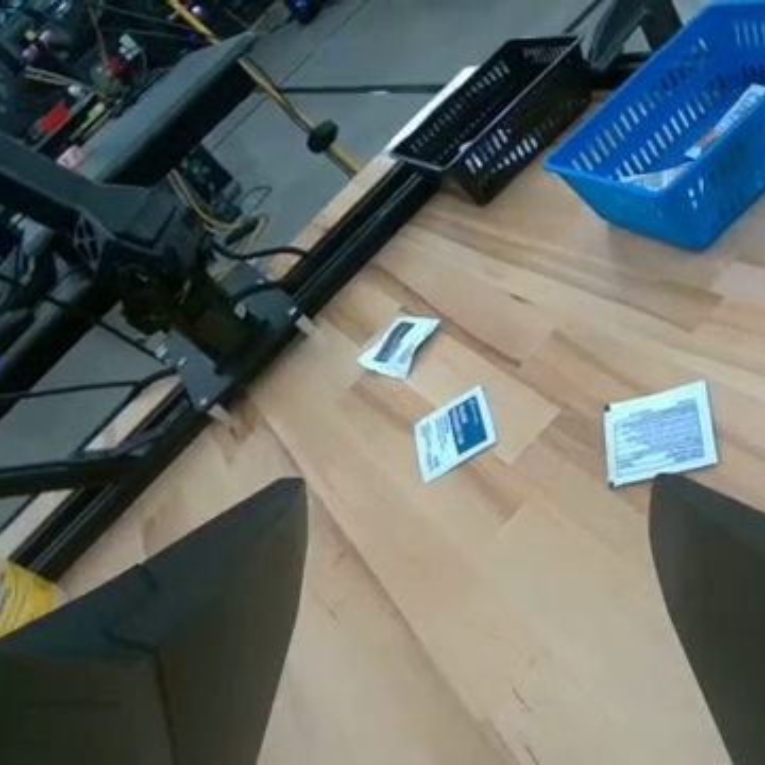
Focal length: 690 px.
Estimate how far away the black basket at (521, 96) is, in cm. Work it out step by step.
True span ≈ 14.4 cm
Edge pixels: (442, 173), (578, 45)
Span in pixels = √((578 - 442)² + (173 - 45)²) = 187 px
Distance = focal length × true span / span in pixels = 690 × 14.4 / 187 = 53.1 cm
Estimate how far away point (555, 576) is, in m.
0.31
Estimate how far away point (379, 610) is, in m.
0.36
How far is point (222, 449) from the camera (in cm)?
56.6
